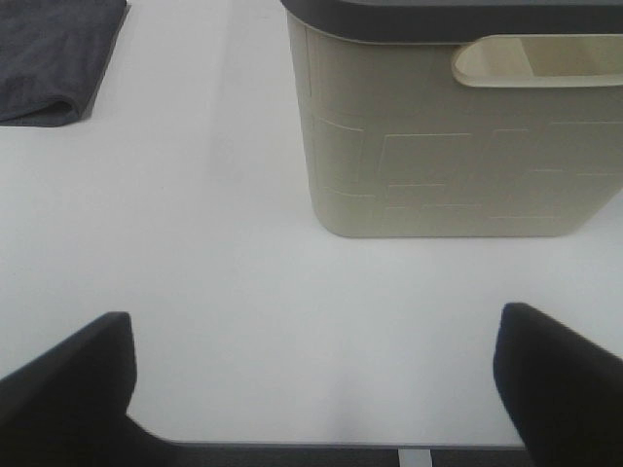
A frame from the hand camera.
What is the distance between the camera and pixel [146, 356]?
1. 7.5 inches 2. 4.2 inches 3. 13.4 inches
3
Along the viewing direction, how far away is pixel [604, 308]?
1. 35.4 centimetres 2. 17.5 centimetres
1
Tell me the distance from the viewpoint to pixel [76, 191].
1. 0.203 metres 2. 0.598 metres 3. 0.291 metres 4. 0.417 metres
4
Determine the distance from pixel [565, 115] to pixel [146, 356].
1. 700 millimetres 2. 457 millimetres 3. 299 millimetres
3
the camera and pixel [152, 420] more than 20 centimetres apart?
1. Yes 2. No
1
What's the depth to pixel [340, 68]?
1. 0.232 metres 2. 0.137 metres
1
